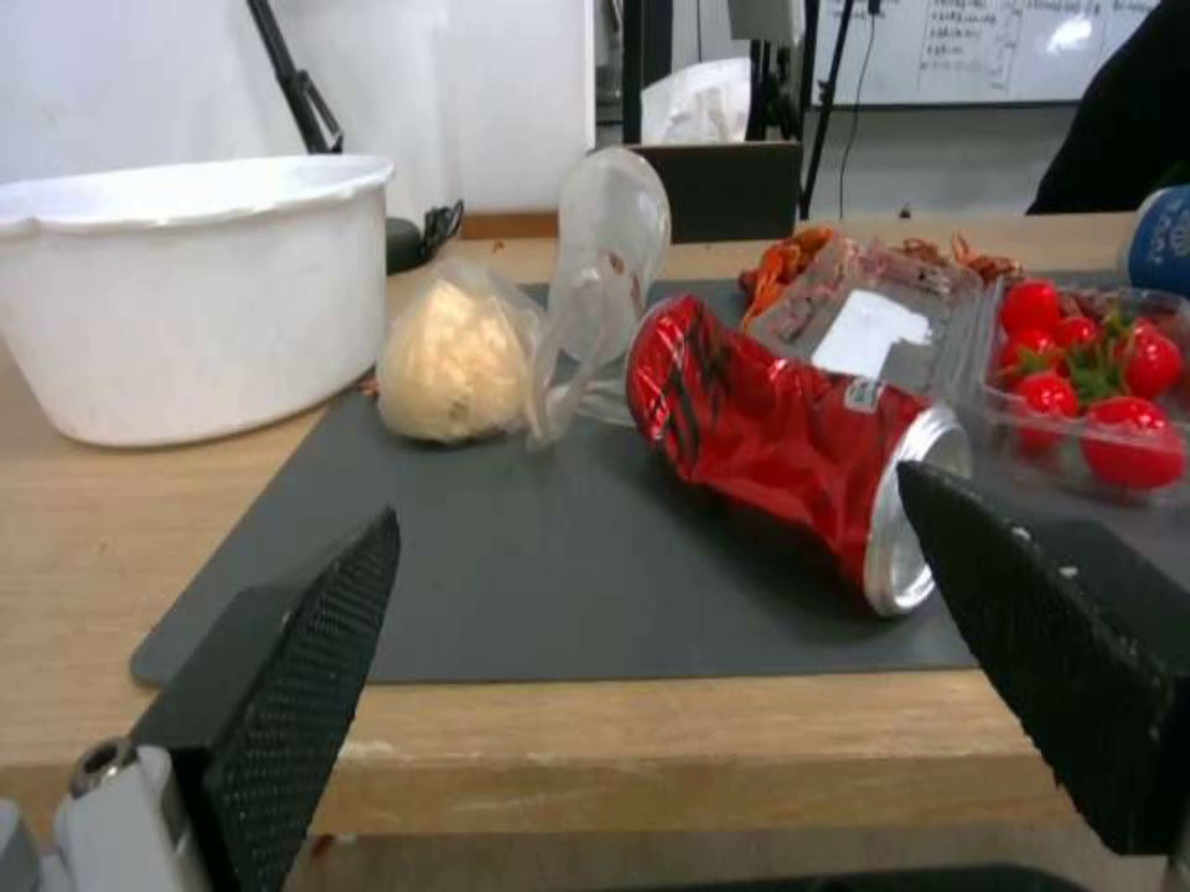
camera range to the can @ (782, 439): 23.0cm
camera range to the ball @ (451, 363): 30.0cm
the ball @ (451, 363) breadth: 7.8cm
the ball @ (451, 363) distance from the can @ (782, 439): 16.2cm
